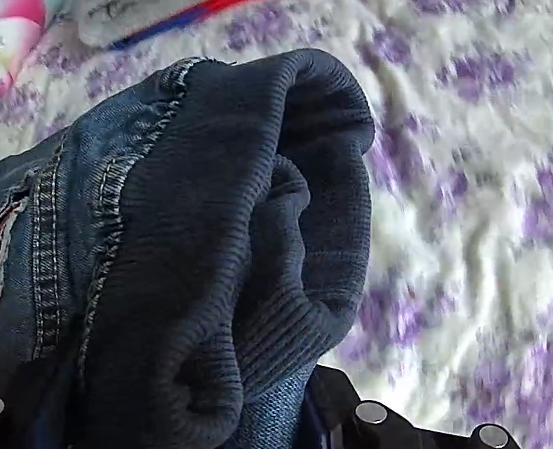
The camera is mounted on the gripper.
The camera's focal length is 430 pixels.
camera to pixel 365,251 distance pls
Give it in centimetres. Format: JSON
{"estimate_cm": 11.5}
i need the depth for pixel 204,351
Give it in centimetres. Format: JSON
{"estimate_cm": 8.1}
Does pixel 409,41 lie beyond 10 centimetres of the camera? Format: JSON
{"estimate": true}
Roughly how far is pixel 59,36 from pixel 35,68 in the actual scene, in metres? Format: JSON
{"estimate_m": 0.071}
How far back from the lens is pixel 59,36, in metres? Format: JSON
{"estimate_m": 0.493}
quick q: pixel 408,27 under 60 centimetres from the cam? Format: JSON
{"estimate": true}
